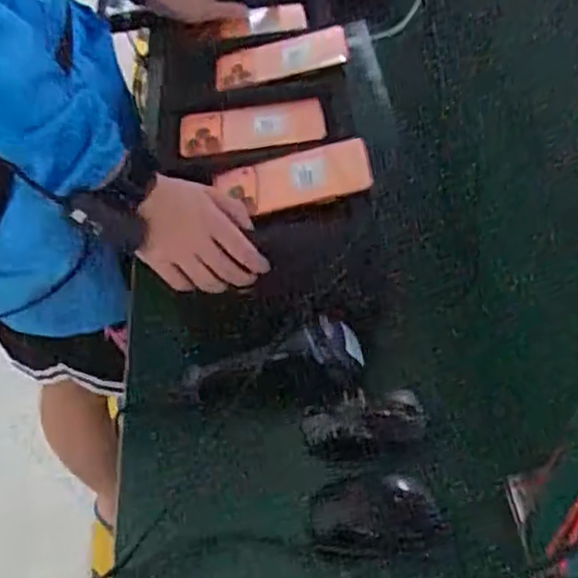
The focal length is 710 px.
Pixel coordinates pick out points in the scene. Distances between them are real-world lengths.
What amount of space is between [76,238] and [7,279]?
0.369 feet

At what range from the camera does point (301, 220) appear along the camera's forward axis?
70.3 cm

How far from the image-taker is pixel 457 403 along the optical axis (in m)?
0.650

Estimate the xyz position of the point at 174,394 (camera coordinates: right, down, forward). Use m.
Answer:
(-0.110, 0.100, 0.682)

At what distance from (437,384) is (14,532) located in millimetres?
1819

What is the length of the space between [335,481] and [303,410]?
0.236 feet

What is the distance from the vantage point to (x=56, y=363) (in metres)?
0.905

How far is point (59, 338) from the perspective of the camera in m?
0.869

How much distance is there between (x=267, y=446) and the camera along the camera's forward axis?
2.156 feet

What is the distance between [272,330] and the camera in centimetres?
69.2

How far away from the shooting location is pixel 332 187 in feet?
2.296

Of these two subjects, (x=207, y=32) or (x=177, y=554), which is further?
(x=207, y=32)

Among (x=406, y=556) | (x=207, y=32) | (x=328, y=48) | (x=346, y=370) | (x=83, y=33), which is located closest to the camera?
(x=406, y=556)

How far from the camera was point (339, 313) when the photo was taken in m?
0.691

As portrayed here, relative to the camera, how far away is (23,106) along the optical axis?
610 mm

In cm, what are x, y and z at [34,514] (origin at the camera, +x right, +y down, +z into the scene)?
(-74.5, 65.8, 210.2)

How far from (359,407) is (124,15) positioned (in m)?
0.727

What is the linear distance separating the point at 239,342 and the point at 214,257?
8.6 centimetres

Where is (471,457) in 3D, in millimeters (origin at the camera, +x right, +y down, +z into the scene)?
(159, 146, 624)

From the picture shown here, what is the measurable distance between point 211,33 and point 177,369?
54.9 centimetres

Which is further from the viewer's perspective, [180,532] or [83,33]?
[83,33]

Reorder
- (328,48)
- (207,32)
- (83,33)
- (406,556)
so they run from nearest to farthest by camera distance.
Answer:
1. (406,556)
2. (83,33)
3. (328,48)
4. (207,32)

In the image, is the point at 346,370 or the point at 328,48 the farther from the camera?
the point at 328,48
